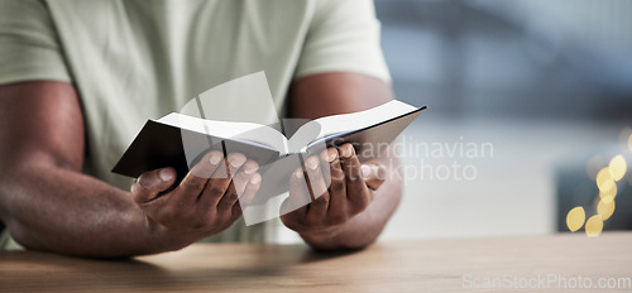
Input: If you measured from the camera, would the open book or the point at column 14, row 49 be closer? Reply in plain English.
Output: The open book is nearer.
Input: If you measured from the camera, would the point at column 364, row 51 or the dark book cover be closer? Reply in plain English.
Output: The dark book cover is nearer.
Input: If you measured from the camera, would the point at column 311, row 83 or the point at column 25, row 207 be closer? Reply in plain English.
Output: The point at column 25, row 207 is nearer.
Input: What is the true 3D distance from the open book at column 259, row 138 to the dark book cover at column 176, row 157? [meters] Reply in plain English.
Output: Best guess: 0.10 meters.
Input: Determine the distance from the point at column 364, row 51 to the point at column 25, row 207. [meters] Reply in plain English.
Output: Around 0.54 meters.
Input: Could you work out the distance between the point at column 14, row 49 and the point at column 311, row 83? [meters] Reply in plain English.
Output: About 0.42 meters.
